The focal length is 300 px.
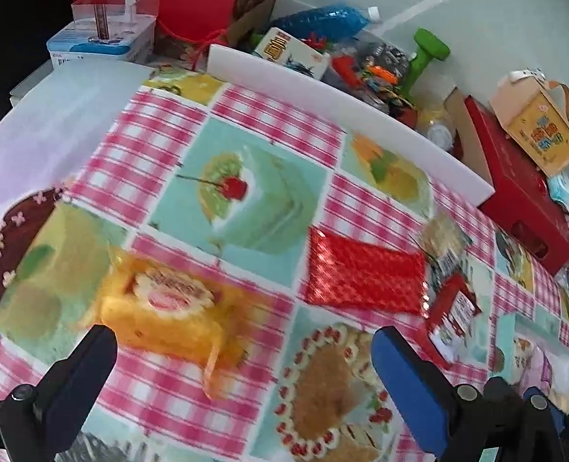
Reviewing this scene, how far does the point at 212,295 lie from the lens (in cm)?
15.4

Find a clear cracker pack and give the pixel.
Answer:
(443,236)

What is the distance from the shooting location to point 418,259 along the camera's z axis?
26.0 centimetres

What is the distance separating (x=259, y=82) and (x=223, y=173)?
0.15 meters

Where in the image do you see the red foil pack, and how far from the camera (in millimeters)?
(364, 276), 236 millimeters

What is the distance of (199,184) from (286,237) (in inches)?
3.08

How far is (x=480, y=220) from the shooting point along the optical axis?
337mm

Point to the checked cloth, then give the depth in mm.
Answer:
(165, 391), 159 mm

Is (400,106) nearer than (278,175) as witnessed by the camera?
No

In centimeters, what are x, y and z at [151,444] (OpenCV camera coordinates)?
(-7.8, 13.3, 14.0)

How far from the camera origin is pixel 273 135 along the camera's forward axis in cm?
26.4

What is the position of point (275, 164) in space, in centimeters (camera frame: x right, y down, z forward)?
(-0.7, -5.6, 25.3)

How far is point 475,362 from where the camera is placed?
0.25 m

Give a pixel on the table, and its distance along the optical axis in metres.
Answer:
(47, 135), 0.202 metres

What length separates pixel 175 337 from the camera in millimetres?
139

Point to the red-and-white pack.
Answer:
[453, 315]

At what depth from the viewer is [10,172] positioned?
17.5cm

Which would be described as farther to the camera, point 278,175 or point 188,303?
point 278,175

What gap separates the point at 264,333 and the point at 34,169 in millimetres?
230

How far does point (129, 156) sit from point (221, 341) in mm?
161

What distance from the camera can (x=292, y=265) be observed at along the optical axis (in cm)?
22.7

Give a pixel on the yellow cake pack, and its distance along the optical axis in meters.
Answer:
(165, 313), 0.136 meters

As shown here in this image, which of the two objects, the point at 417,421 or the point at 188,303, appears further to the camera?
the point at 188,303
